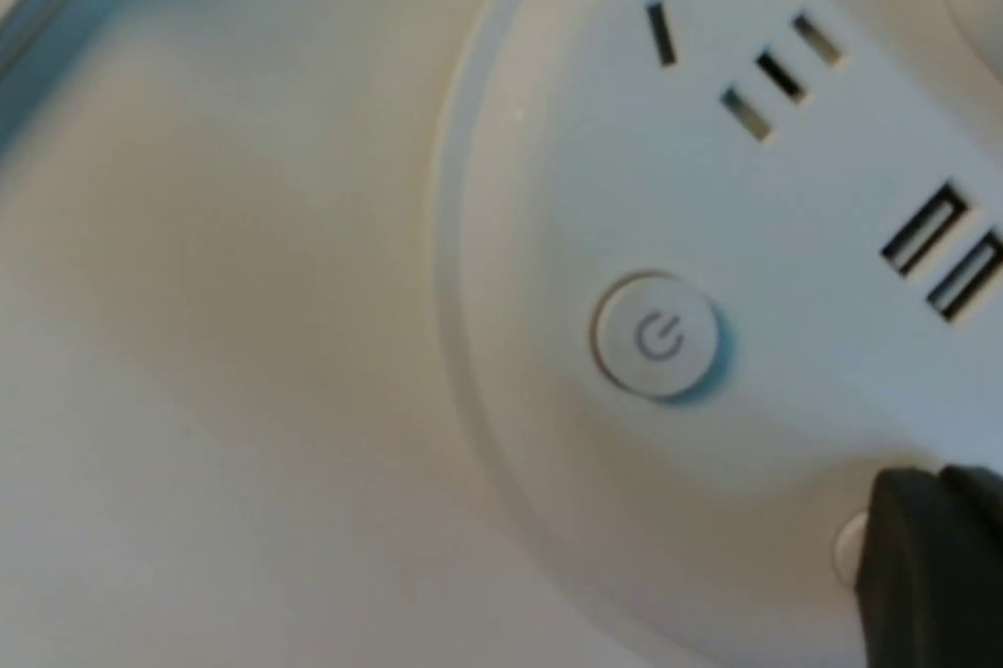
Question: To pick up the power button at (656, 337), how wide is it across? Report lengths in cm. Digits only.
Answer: 1.5

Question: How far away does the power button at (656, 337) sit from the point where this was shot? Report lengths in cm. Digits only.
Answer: 11.0

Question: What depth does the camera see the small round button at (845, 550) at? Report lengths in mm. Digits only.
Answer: 117

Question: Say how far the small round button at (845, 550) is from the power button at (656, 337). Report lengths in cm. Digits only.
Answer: 3.6

